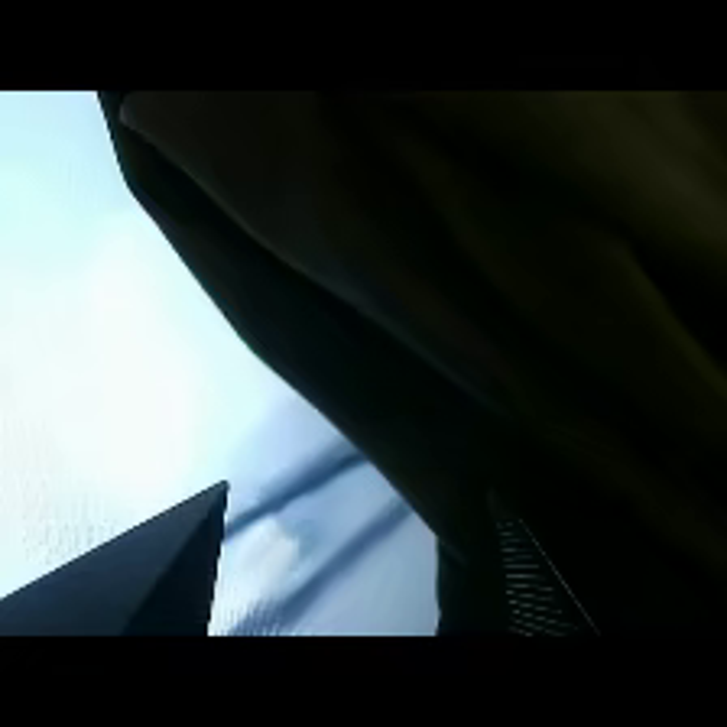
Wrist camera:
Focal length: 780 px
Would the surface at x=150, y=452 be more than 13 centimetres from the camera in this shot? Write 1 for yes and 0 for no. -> 1
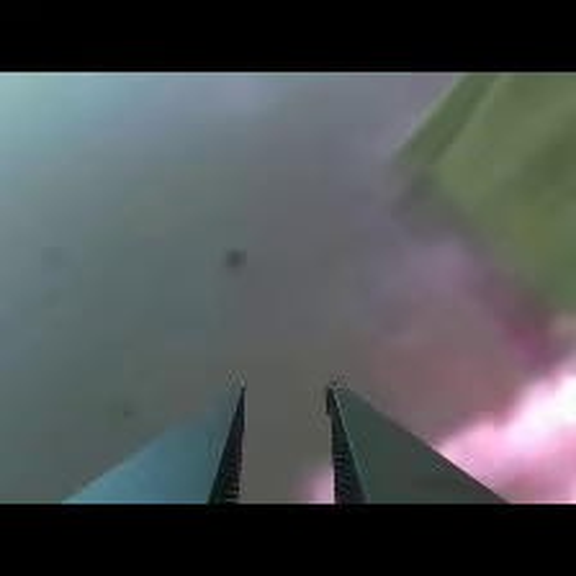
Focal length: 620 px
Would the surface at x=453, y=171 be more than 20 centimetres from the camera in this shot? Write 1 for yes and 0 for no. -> 1
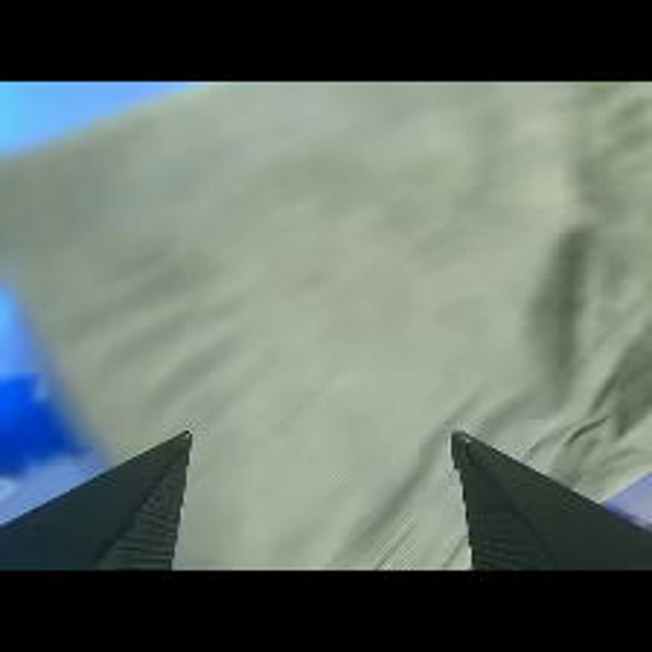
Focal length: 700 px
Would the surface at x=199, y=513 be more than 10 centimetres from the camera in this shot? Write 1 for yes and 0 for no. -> 1
